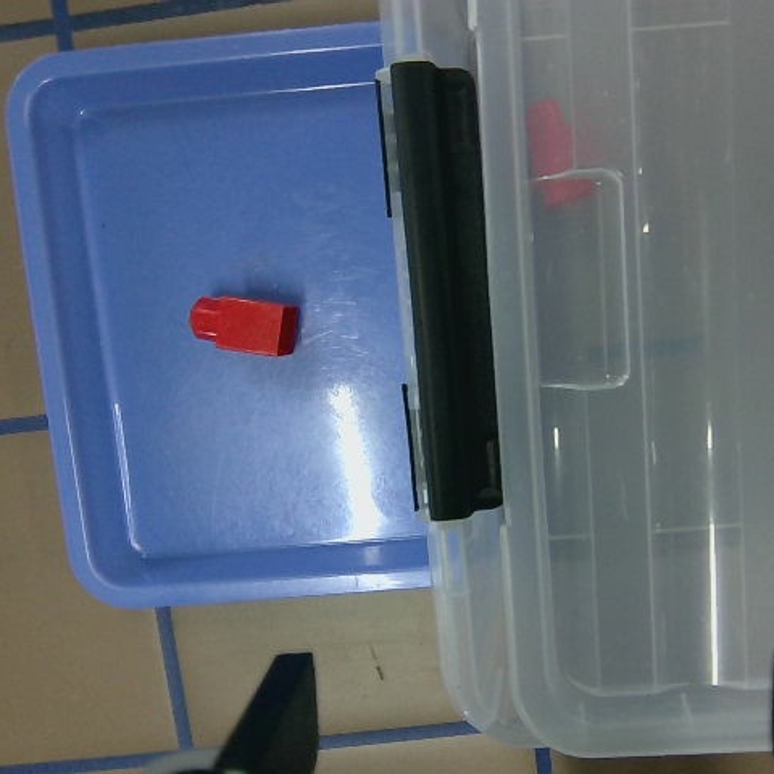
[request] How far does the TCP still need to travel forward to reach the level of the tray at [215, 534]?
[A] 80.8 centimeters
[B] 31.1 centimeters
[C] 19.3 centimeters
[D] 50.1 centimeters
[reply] [B] 31.1 centimeters
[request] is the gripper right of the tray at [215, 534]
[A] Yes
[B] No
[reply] [A] Yes
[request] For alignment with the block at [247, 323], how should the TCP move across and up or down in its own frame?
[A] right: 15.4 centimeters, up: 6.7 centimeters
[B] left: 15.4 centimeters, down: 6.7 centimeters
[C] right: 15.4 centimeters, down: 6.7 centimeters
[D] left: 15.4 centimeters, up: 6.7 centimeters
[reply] [D] left: 15.4 centimeters, up: 6.7 centimeters
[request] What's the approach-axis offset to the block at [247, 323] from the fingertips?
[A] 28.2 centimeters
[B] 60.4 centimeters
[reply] [A] 28.2 centimeters
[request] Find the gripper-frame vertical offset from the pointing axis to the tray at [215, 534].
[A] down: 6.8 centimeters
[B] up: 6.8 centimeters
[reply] [A] down: 6.8 centimeters
